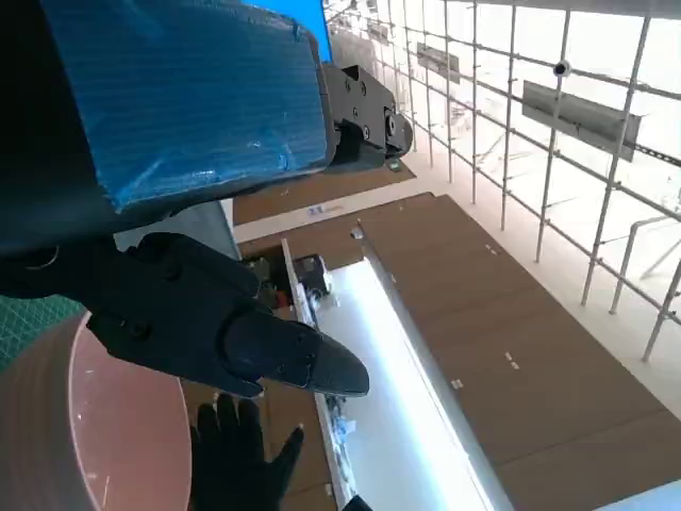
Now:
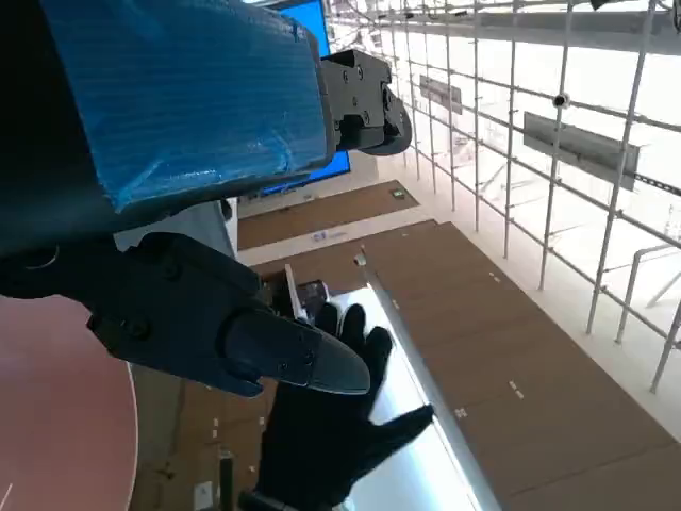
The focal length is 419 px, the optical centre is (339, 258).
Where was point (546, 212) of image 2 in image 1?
[544, 184]
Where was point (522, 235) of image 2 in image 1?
[520, 208]
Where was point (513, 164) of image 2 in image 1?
[511, 135]
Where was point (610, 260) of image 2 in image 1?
[606, 232]
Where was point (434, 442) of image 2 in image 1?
[431, 413]
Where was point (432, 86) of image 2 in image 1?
[429, 54]
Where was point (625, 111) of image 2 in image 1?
[626, 79]
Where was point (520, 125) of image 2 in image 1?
[519, 94]
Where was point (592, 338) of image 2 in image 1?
[586, 309]
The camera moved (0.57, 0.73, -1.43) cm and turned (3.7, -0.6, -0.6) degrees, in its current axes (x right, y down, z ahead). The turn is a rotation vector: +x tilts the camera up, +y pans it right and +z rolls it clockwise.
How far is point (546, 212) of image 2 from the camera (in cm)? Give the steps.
In image 1: (544, 184)
Lens distortion: small
Without the rotation = (544, 184) rotated by (-3.7, 0.6, 0.6) degrees = (548, 213)
Parallax in x = 548 - 546 = 2 px, too small to triangulate
Estimated depth: about 340.3 cm
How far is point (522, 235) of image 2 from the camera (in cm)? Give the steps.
In image 1: (520, 208)
Lens distortion: small
Without the rotation = (520, 208) rotated by (-3.7, 0.6, 0.6) degrees = (525, 237)
Parallax in x = 525 - 522 = 3 px, too small to triangulate
Estimated depth: about 369.4 cm
